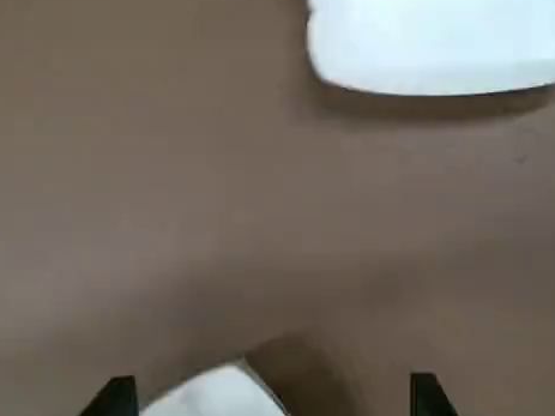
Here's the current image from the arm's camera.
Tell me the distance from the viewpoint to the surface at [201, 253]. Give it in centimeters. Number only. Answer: 28.8
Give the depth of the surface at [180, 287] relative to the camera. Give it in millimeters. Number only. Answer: 291
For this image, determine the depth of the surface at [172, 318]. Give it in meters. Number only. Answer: 0.293
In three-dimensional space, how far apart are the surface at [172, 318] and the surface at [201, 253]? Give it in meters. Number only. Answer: 0.046
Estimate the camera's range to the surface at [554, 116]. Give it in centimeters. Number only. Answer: 24.5
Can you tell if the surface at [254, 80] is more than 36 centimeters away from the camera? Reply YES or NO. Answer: NO.
